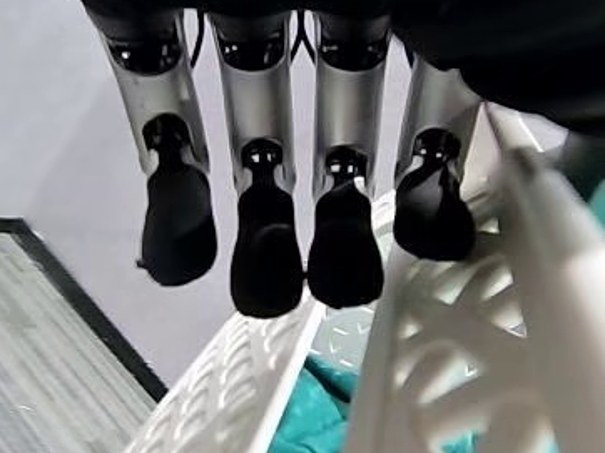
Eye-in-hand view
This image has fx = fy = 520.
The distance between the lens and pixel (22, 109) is 114.8 centimeters.
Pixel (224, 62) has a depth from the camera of 10.6 centimeters.
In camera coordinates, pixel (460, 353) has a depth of 8.0 centimeters.
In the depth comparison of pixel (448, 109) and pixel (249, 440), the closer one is pixel (448, 109).
